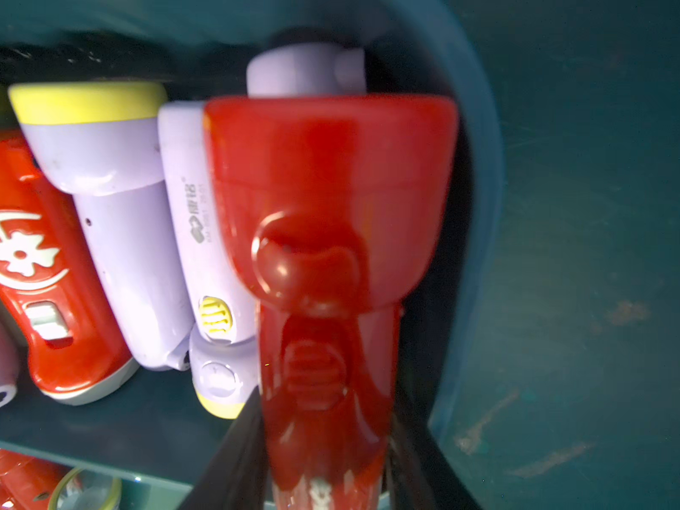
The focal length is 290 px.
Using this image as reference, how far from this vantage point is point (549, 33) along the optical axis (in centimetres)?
10.3

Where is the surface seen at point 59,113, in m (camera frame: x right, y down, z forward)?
(-0.091, -0.043, 0.083)

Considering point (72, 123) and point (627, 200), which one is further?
point (627, 200)

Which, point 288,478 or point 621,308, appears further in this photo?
point 621,308

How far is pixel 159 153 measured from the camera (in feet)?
0.320

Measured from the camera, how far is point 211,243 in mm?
101

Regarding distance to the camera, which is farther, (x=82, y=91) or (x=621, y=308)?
(x=621, y=308)

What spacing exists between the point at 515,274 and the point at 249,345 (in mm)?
123

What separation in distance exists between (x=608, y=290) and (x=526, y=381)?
5.8 cm

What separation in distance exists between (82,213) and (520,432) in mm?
244

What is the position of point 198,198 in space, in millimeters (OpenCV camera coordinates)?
(-50, -19, 96)

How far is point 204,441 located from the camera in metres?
0.123

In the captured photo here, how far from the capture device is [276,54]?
0.253 feet

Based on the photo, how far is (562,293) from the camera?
0.465 feet

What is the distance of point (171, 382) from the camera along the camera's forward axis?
0.139 metres

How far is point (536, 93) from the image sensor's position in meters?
0.111

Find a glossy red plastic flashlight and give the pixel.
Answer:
[329, 222]

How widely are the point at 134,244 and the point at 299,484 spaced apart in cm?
9.6
